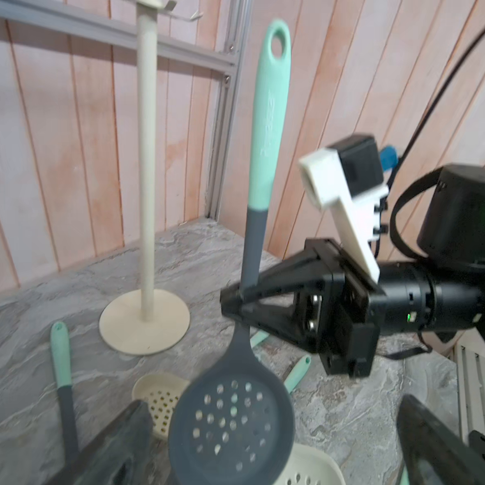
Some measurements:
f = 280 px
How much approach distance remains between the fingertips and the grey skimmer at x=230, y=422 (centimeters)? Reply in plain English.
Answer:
Only counting the approach direction, the grey skimmer at x=230, y=422 is forward of the fingertip plane by 8.0cm.
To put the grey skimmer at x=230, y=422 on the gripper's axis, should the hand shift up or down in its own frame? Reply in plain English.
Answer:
For pointing at the grey skimmer at x=230, y=422, the required vertical shift in the gripper's own frame is down.
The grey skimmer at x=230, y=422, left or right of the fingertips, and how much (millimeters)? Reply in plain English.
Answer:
The horizontal offset in the image from the tool tip to the grey skimmer at x=230, y=422 is 35mm to the left.
